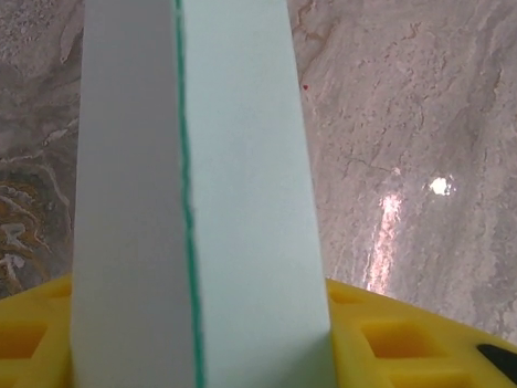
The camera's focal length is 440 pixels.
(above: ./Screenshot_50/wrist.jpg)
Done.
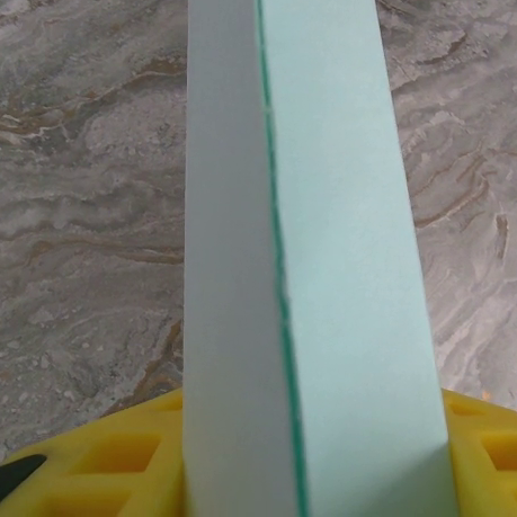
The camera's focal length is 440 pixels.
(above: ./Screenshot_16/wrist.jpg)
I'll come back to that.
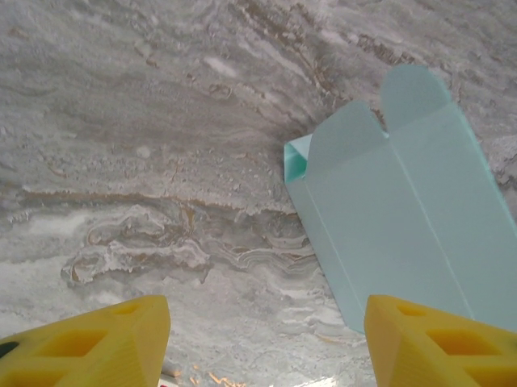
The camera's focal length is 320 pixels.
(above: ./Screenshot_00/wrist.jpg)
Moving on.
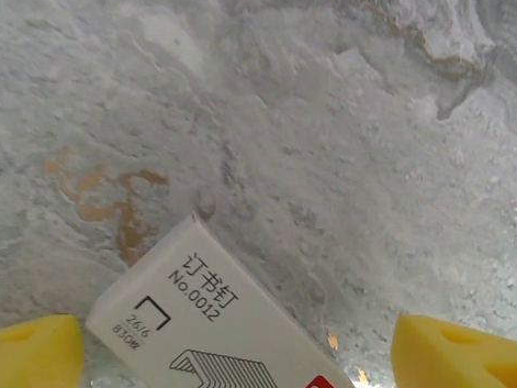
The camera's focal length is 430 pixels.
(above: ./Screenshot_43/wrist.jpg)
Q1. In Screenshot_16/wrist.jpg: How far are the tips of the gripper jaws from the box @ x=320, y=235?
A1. 1.7 in

